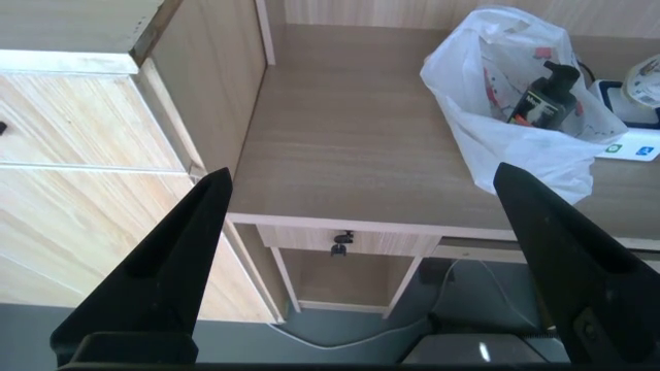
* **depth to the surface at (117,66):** 0.258 metres
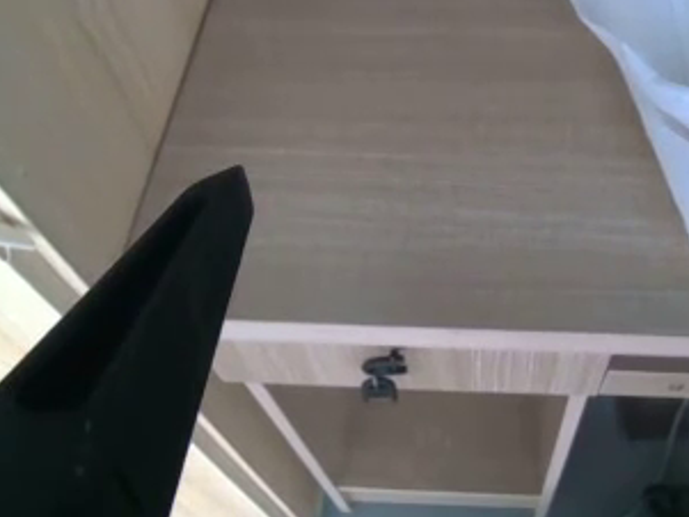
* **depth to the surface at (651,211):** 0.467 metres
